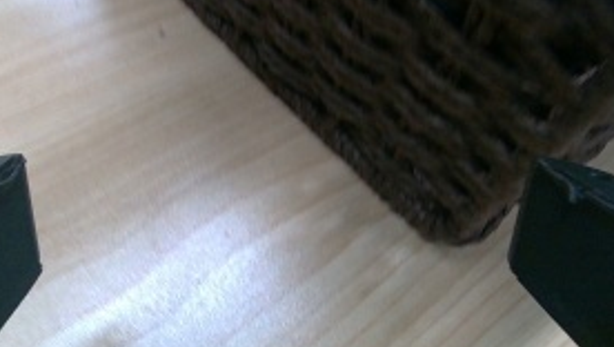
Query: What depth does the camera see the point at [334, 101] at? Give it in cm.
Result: 15.7 centimetres.
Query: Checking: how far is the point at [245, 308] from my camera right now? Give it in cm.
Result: 14.0 centimetres.
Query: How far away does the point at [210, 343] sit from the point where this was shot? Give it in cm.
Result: 13.3 centimetres.
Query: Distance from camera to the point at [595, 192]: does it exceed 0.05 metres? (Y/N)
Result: Y.
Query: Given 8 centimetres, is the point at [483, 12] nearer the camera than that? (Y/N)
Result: N.
